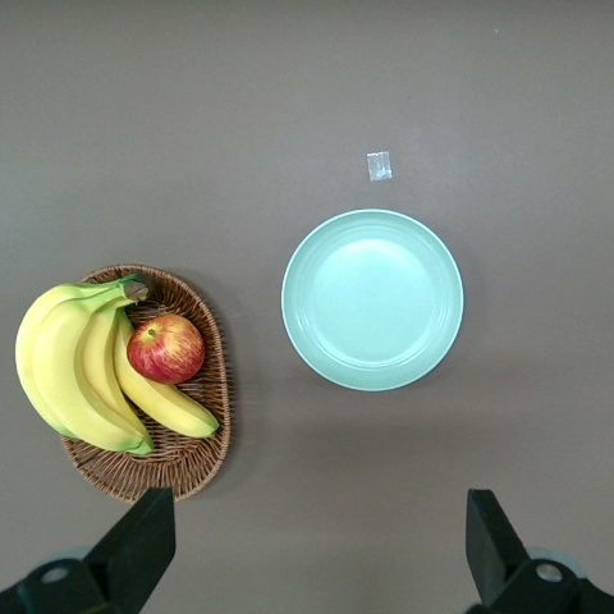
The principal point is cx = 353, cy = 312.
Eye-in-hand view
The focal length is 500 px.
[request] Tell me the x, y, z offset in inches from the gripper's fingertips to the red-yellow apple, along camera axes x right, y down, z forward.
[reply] -7.2, -1.0, 13.6
